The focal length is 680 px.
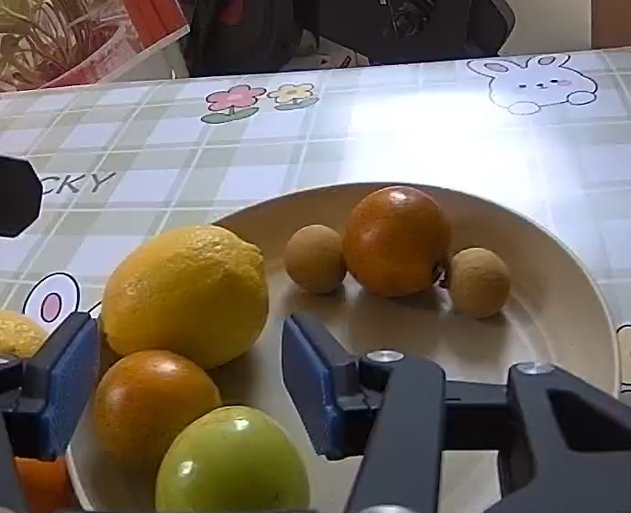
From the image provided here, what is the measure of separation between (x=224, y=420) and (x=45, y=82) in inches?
40.38

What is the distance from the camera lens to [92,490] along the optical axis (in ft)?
0.674

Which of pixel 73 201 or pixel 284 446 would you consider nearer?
pixel 284 446

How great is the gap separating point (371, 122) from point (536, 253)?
0.550 ft

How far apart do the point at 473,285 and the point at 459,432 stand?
0.530 ft

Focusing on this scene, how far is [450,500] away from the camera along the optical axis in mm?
207

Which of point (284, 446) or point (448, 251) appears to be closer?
point (284, 446)

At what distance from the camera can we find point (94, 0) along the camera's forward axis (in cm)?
110.8

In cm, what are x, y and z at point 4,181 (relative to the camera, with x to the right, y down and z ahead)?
(-7.3, -1.7, 14.9)

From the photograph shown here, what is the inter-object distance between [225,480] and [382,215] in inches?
4.83

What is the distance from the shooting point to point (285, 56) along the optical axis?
1.284 meters

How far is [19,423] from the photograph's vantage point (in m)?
0.089

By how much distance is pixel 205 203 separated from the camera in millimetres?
360

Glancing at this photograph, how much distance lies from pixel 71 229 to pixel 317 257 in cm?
15.8

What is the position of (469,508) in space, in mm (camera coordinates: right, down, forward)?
(50, 80, 202)

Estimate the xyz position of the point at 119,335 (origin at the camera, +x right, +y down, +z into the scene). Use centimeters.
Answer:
(-7.0, 3.0, 24.0)

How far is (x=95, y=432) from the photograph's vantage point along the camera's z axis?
228 mm

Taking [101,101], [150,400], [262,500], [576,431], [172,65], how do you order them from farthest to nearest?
1. [172,65]
2. [101,101]
3. [150,400]
4. [262,500]
5. [576,431]

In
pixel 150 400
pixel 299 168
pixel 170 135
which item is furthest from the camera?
pixel 170 135

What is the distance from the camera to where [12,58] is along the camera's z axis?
1.012m

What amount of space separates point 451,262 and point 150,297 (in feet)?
0.376

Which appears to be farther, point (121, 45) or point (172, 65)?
point (172, 65)

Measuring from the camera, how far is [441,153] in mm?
360
